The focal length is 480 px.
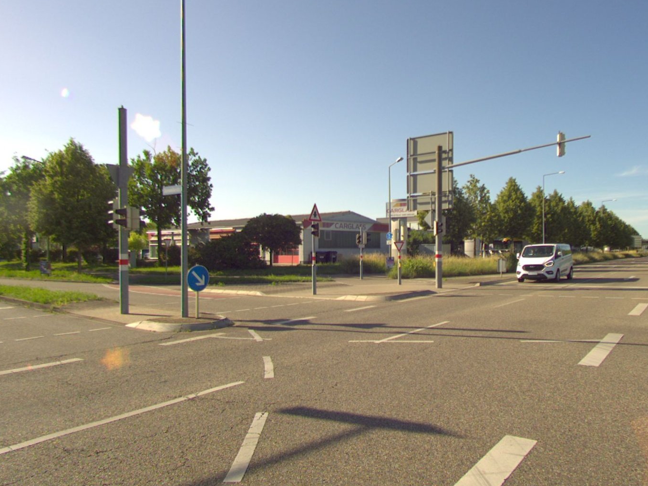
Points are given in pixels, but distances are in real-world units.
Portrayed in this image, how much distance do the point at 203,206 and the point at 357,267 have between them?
625 inches

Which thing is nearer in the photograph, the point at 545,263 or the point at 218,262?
the point at 545,263

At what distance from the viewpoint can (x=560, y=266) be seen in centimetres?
2364

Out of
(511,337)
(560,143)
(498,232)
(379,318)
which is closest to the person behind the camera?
(511,337)

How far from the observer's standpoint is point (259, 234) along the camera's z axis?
126 feet

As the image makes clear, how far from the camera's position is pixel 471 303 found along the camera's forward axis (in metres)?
14.9

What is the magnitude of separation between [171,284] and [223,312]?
1806 centimetres

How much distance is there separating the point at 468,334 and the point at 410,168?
14.4m

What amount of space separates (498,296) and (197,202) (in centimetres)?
3113

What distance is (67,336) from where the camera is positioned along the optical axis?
10210 mm

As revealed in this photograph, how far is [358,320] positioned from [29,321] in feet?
28.0

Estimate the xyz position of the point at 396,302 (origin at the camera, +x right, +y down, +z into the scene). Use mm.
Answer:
(2489, 1971, 16176)

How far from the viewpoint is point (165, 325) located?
10.6m

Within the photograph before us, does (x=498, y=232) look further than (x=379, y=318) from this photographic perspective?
Yes

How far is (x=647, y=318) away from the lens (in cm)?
1044

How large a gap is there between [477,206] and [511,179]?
14.0 metres

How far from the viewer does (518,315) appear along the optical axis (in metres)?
11.6

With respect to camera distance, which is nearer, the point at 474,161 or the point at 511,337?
the point at 511,337

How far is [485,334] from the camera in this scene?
900 cm

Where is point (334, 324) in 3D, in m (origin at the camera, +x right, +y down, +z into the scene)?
(0.24, 1.84, 10.96)

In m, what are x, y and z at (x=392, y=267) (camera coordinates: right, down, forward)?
(5.50, 1.88, 37.40)

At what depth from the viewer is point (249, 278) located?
32019 mm

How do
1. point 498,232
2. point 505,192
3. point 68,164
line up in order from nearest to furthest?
1. point 68,164
2. point 498,232
3. point 505,192
